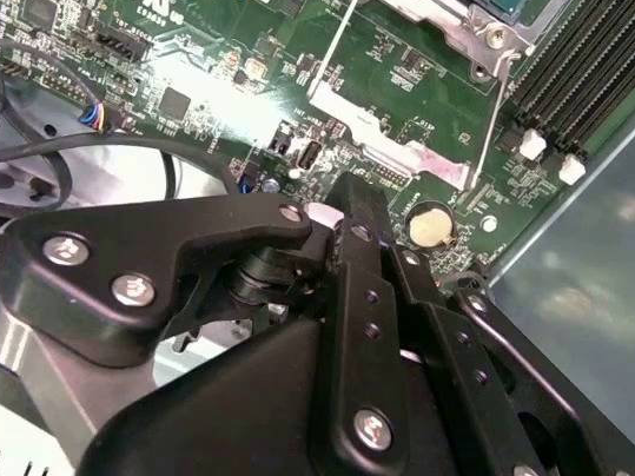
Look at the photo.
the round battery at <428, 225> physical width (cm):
2.3
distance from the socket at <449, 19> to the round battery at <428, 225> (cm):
8.6
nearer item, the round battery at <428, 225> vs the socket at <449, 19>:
socket
